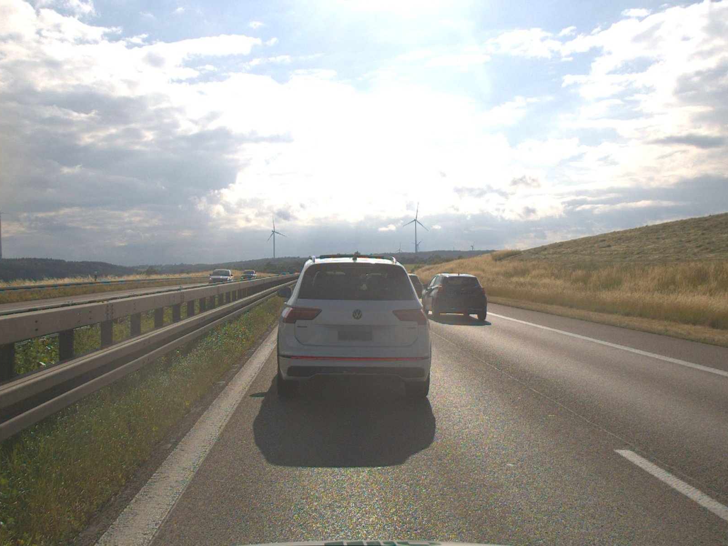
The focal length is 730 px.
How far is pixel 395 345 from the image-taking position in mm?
7965

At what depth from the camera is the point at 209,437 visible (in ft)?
22.2

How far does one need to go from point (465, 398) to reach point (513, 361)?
3886 mm

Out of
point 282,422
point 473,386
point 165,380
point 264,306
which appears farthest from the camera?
point 264,306

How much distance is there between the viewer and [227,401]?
8475mm

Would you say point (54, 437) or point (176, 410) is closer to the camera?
point (54, 437)

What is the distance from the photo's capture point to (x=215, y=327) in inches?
540

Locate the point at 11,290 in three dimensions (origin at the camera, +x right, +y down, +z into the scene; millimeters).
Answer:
(-18024, 868, 37068)

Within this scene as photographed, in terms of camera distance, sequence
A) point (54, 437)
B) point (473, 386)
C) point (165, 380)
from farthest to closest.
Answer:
1. point (473, 386)
2. point (165, 380)
3. point (54, 437)

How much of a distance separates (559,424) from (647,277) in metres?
45.2

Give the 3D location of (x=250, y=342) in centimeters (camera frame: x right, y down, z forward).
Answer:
(-232, 136, 1494)

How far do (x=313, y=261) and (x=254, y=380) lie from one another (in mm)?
2571

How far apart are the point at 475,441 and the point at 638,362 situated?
7377 mm

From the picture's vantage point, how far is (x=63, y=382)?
5.47 meters

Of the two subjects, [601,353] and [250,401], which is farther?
[601,353]

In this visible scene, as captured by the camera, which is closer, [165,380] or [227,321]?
[165,380]

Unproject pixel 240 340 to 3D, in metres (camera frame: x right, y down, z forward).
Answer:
(-2.40, 1.24, 14.22)

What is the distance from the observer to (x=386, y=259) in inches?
330

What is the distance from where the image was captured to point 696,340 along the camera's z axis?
61.1 ft

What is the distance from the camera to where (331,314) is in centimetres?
791

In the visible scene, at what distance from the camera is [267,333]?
58.1 ft

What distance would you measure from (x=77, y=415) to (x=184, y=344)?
471 cm

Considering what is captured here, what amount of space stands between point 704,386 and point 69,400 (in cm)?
844
